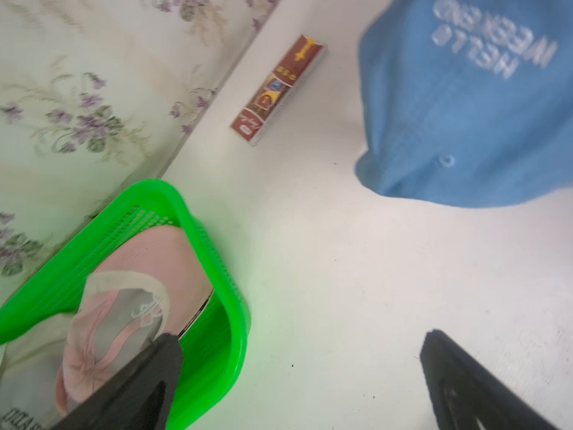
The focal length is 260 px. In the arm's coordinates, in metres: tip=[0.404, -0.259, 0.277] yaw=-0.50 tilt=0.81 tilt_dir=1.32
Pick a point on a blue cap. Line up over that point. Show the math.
Blue cap: pixel (515, 72)
Where the gripper would land: (351, 302)
Gap right in the image: about 0.084 m
Gap up in the image: about 0.089 m
Image right, in the arm's axes = (cos(yaw), sin(yaw)) = (cos(-0.50), sin(-0.50)) = (0.878, -0.479)
Image up, in the arm's axes = (-sin(yaw), cos(yaw)) = (0.479, 0.878)
Move = gap right * image right + gap up * image up = 0.084 * (0.878, -0.479) + 0.089 * (0.479, 0.878) = (0.116, 0.038) m
New position = tip + move = (0.404, -0.259) + (0.116, 0.038) = (0.520, -0.221) m
Length of the move = sqrt(0.116^2 + 0.038^2) = 0.122 m
Already lined up (within 0.02 m)? 0.122 >= 0.02, so no
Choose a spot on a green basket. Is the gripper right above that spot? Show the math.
Green basket: pixel (148, 205)
Where the gripper would land: (351, 302)
Gap right in the image: about -0.269 m
Gap up in the image: about 0.120 m
Image right, in the arm's axes = (cos(yaw), sin(yaw)) = (cos(-0.50), sin(-0.50)) = (0.878, -0.479)
Image up, in the arm's axes = (-sin(yaw), cos(yaw)) = (0.479, 0.878)
Move = gap right * image right + gap up * image up = -0.269 * (0.878, -0.479) + 0.120 * (0.479, 0.878) = (-0.179, 0.234) m
New position = tip + move = (0.404, -0.259) + (-0.179, 0.234) = (0.225, -0.025) m
Length of the move = sqrt((-0.179)^2 + 0.234^2) = 0.295 m
Lined up (within 0.02 m)? 0.295 >= 0.02, so no
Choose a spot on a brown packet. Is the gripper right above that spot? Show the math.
Brown packet: pixel (300, 61)
Where the gripper would land: (351, 302)
Gap right in the image: about -0.058 m
Gap up in the image: about 0.339 m
Image right, in the arm's axes = (cos(yaw), sin(yaw)) = (cos(-0.50), sin(-0.50)) = (0.878, -0.479)
Image up, in the arm's axes = (-sin(yaw), cos(yaw)) = (0.479, 0.878)
Move = gap right * image right + gap up * image up = -0.058 * (0.878, -0.479) + 0.339 * (0.479, 0.878) = (0.111, 0.325) m
New position = tip + move = (0.404, -0.259) + (0.111, 0.325) = (0.515, 0.066) m
Length of the move = sqrt(0.111^2 + 0.325^2) = 0.343 m
Lined up (within 0.02 m)? 0.343 >= 0.02, so no
